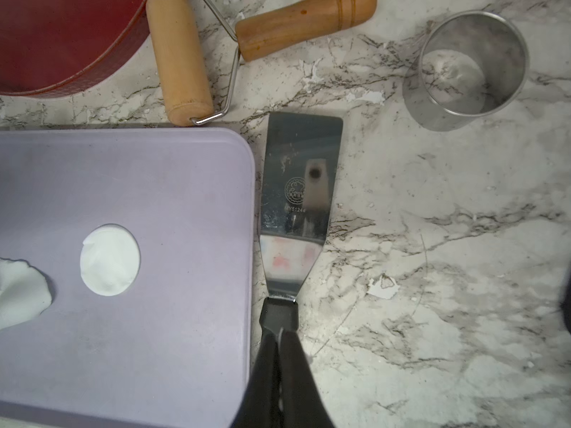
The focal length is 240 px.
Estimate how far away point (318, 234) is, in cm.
20.8
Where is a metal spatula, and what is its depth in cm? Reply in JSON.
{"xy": [304, 137], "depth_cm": 20.7}
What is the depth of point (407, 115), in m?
0.203
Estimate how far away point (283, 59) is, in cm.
21.7
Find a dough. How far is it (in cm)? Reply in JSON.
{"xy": [111, 256], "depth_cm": 23.3}
